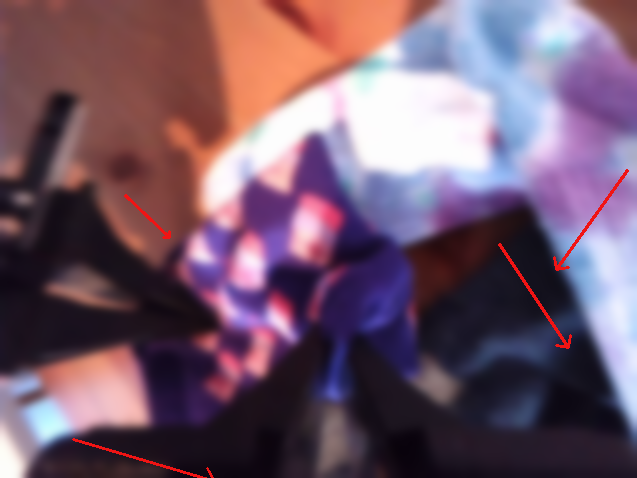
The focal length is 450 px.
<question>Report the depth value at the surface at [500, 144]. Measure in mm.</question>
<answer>140</answer>
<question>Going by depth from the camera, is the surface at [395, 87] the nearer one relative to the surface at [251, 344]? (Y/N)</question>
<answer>Y</answer>
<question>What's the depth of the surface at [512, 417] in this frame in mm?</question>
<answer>147</answer>
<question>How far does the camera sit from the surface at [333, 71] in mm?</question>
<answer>181</answer>
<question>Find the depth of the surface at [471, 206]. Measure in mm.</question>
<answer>149</answer>
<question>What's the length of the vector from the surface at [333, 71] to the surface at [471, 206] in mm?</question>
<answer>79</answer>
